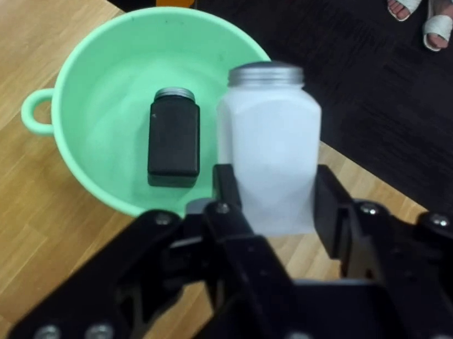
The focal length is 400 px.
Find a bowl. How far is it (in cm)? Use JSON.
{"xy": [96, 107], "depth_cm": 31.3}
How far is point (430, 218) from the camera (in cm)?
12.2
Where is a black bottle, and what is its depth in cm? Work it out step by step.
Pixel: (174, 135)
Edge pixels: (148, 137), (199, 137)
Size in pixels = 199 − 148 = 51 px
Physical size ≈ 3.5 cm
Depth = focal length × physical size / size in pixels = 400 × 3.5 / 51 = 27.5 cm
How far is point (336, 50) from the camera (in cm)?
133.9
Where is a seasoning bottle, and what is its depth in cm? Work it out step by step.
Pixel: (272, 131)
Edge pixels: (269, 61), (269, 236)
Size in pixels = 236 − 61 = 175 px
Physical size ≈ 7.0 cm
Depth = focal length × physical size / size in pixels = 400 × 7.0 / 175 = 16.0 cm
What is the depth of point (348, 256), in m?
0.135
